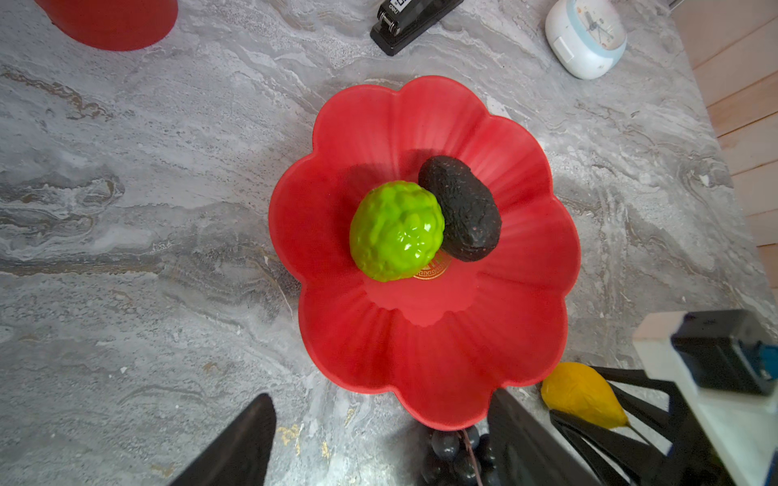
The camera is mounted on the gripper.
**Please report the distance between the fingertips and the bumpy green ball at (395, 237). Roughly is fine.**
10 centimeters.

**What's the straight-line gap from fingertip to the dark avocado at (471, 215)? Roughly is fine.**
15 centimeters.

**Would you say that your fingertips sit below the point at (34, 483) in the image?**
No.

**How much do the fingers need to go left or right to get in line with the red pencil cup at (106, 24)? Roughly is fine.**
Left by 19 centimeters.

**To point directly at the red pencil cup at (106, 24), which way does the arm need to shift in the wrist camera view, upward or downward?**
Up.

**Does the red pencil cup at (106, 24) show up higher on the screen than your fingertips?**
Yes.

